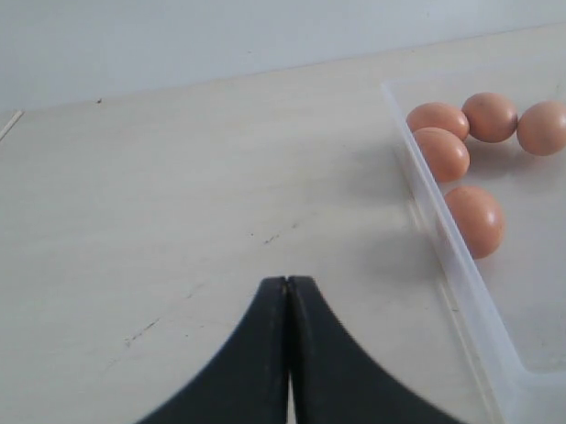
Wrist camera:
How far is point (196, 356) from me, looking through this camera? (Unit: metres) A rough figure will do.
0.30 metres
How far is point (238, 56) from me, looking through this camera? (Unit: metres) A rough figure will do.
0.64 metres
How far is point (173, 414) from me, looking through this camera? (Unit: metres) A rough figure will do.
0.06 metres
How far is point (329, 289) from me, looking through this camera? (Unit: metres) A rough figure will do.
0.32 metres
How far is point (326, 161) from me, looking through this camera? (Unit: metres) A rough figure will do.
0.44 metres
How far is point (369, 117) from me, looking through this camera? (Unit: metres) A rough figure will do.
0.50 metres
